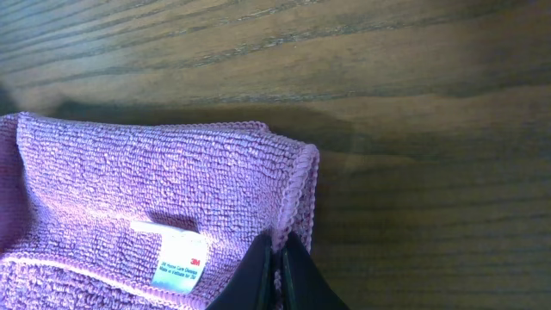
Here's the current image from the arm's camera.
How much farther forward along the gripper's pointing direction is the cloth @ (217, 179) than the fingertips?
1.5 centimeters

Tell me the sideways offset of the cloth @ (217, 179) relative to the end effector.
left: 2.0 centimeters

